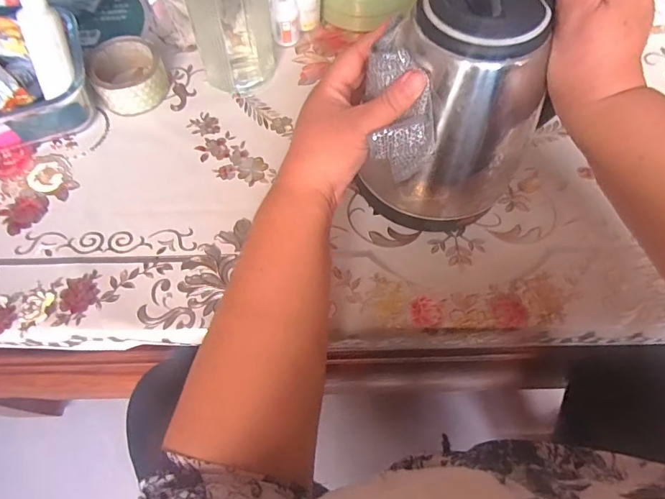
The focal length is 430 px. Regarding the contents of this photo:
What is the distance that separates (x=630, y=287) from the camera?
40.2 cm

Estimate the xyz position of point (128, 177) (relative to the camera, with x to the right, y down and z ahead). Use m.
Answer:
(-0.222, -0.079, 0.452)

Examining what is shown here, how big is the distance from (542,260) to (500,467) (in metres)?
0.187

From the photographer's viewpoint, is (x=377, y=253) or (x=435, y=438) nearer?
(x=377, y=253)

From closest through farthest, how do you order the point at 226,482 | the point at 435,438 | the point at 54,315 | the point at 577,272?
the point at 226,482, the point at 54,315, the point at 577,272, the point at 435,438

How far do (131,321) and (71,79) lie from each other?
0.271 meters

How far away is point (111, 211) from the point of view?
0.431 meters

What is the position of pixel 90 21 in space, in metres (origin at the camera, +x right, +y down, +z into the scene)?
(-0.329, -0.311, 0.563)

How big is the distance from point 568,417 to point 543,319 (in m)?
0.219

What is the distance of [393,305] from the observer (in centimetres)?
39.3

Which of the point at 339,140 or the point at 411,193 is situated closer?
the point at 339,140

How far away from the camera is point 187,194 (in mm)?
442

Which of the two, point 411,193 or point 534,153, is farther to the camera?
point 534,153

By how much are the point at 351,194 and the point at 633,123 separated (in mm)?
236

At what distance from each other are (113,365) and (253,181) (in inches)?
12.12

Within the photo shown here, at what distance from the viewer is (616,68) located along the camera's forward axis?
0.965 ft

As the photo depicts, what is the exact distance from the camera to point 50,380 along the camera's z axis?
1.829 ft

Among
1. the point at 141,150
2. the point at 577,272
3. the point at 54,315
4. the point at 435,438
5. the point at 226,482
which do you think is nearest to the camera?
the point at 226,482

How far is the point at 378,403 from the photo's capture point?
81.7 centimetres

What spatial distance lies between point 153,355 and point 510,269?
1.414 ft

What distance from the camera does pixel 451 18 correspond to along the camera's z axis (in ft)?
0.939

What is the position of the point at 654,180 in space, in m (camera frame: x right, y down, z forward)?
(0.198, -0.043, 0.279)

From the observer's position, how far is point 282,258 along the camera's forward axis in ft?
0.951
